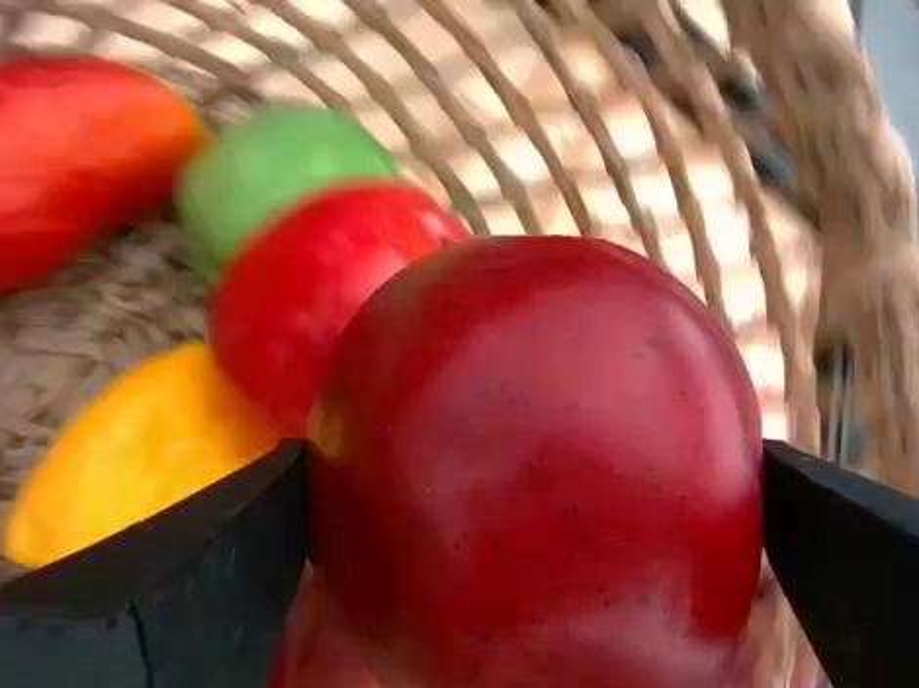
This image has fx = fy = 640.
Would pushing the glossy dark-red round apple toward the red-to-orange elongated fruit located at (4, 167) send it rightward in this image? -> no
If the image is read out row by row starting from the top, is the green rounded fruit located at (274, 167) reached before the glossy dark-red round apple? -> yes
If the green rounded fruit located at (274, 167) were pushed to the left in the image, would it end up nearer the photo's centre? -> no
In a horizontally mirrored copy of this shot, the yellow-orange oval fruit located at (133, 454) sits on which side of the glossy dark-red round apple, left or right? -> right
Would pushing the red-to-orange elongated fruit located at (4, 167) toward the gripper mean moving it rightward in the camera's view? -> yes
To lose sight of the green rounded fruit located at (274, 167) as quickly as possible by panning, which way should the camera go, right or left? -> right
